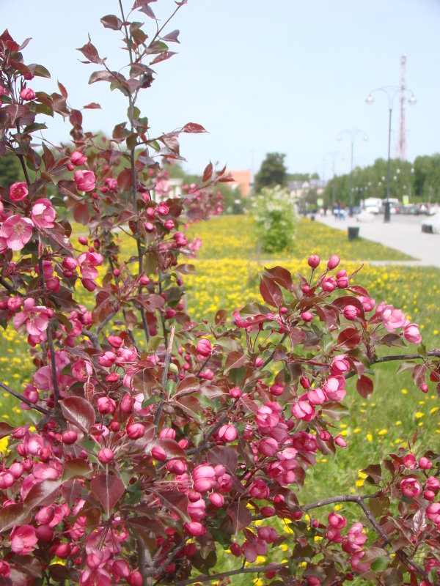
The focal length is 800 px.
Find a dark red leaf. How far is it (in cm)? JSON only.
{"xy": [107, 490], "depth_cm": 85.5}
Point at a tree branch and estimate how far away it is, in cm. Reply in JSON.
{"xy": [164, 376], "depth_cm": 100.3}
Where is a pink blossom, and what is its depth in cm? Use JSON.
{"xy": [32, 318], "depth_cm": 107.0}
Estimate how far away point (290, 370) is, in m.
1.032
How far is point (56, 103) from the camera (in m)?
1.164
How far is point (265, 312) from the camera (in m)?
1.058
